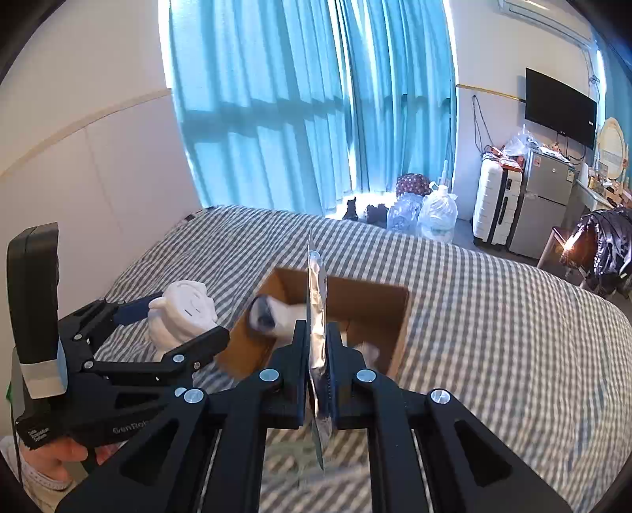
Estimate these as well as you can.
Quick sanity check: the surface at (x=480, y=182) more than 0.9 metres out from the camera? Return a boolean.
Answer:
true
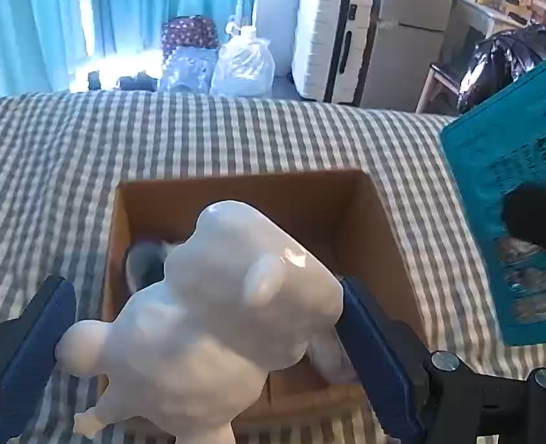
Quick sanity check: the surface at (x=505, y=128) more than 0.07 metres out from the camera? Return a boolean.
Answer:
true
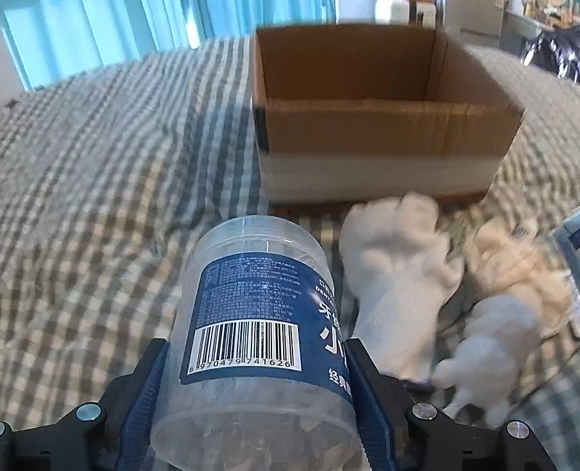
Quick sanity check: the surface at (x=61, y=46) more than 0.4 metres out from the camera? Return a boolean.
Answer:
true
